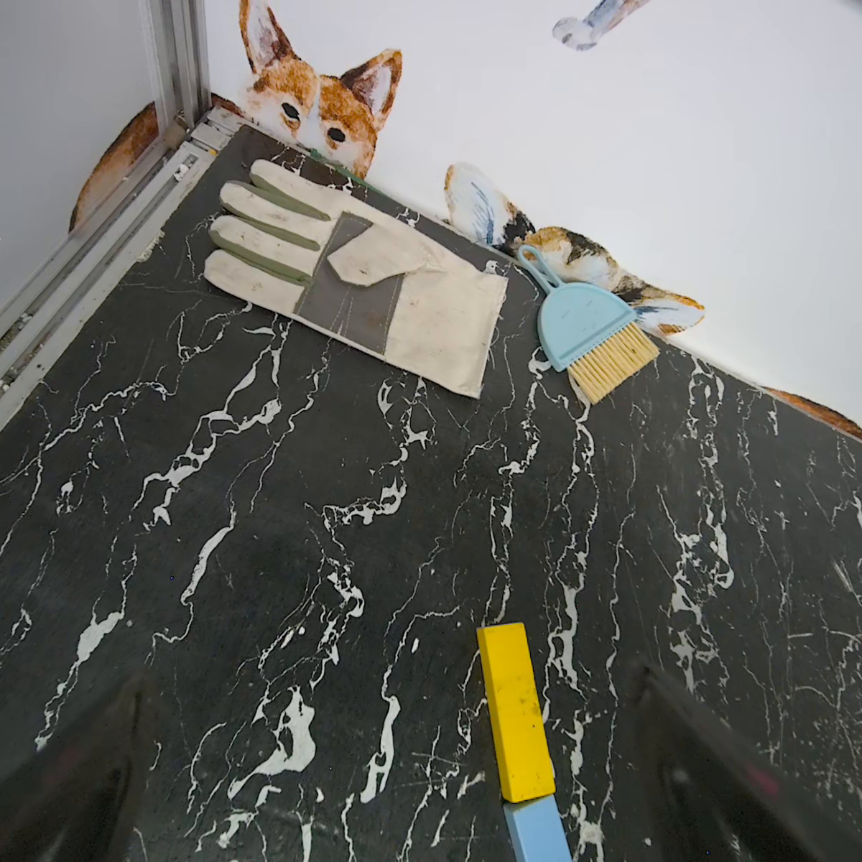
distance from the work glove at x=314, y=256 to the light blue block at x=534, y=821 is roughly 39.8 centimeters
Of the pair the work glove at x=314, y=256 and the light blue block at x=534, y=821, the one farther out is the work glove.
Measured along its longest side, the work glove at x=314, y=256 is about 24.3 centimeters.
